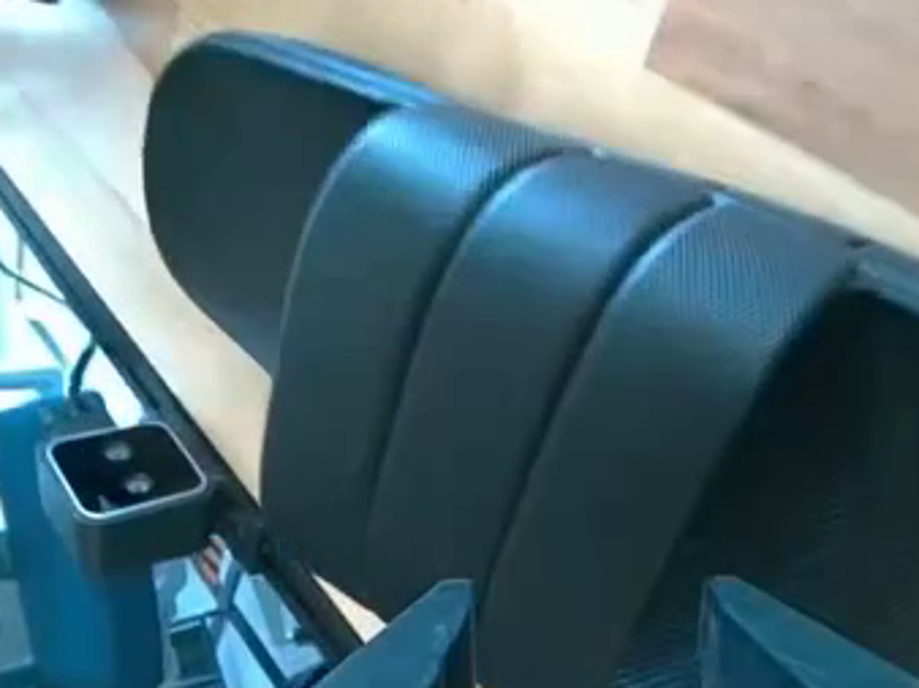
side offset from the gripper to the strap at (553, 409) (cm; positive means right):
-0.4
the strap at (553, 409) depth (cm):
13.7
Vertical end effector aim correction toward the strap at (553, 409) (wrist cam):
up
